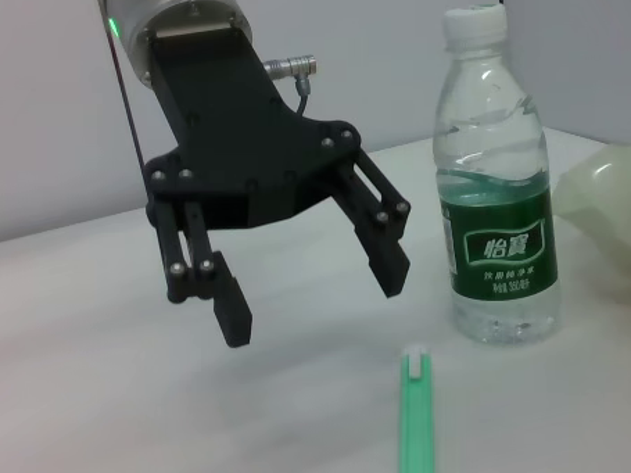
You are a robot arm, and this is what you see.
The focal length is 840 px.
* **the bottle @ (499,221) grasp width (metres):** 0.06
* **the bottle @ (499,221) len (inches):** 7
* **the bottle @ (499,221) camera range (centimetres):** 43
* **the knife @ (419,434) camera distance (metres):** 0.37
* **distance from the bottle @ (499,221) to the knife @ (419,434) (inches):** 5
